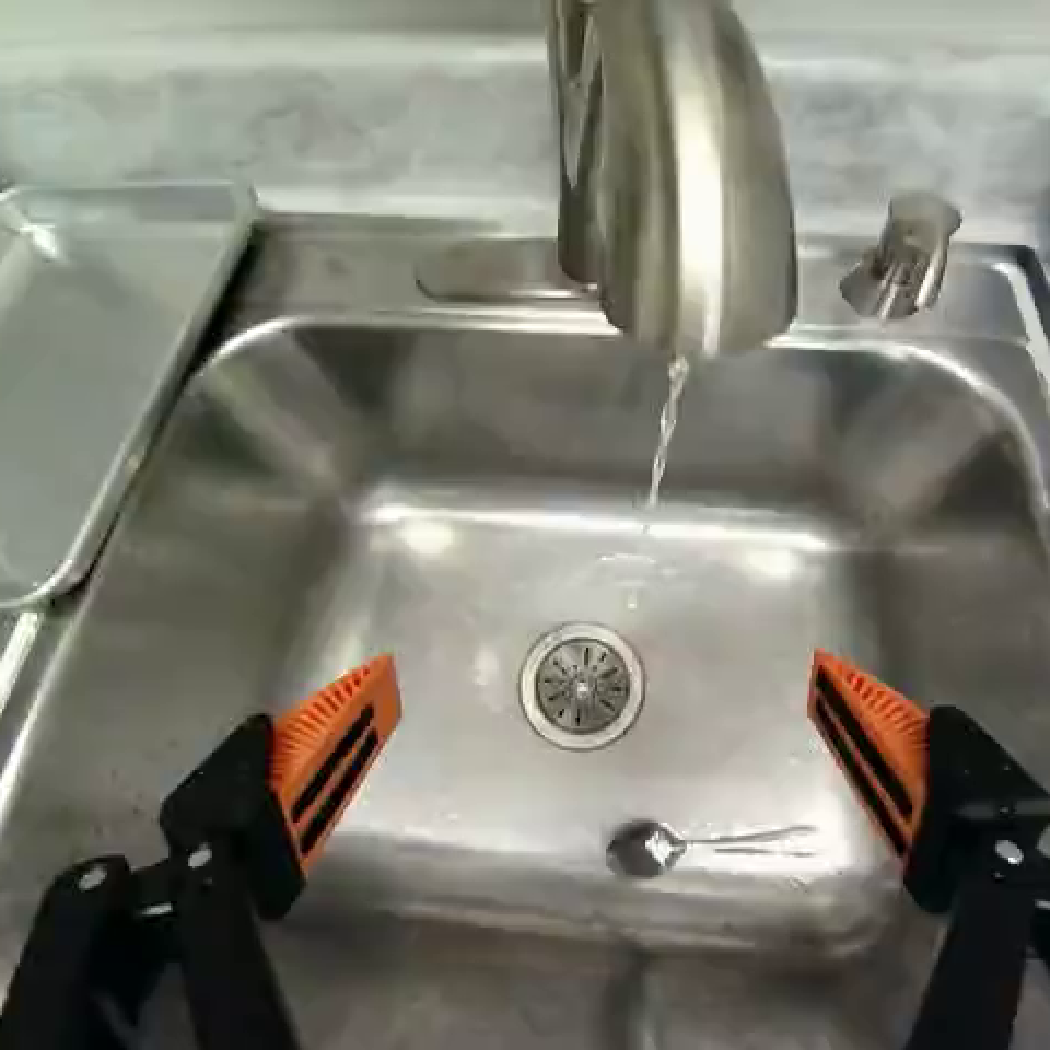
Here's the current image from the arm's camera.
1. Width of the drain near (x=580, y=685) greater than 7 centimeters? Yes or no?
yes
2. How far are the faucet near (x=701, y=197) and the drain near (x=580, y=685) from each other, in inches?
about 16 inches
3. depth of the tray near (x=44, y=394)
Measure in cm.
about 34 centimeters
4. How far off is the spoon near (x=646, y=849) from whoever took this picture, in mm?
about 427 millimeters
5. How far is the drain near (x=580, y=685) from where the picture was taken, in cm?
about 48 centimeters
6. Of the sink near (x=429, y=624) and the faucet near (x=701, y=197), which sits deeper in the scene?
the sink
